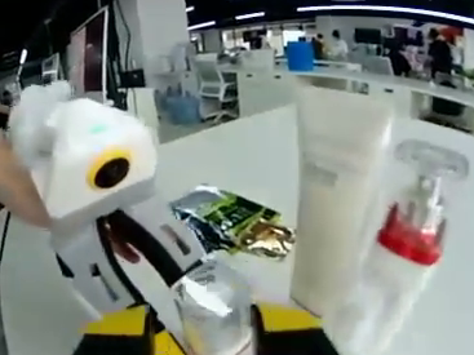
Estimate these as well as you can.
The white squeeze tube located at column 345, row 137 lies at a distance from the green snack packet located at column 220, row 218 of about 0.25 meters.
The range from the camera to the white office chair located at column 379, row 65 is 2.59 meters.
